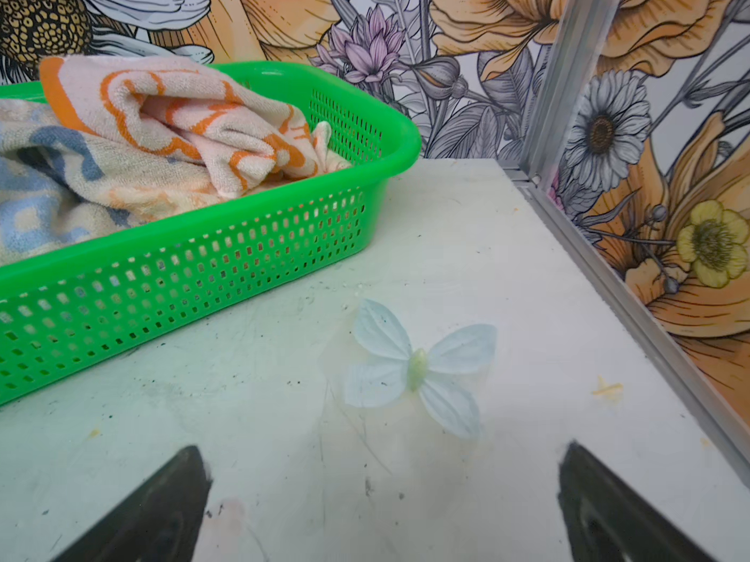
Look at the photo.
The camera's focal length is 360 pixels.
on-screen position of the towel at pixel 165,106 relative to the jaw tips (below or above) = above
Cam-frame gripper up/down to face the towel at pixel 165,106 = up
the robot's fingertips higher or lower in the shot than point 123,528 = higher
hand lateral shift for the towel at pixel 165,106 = left: 146mm
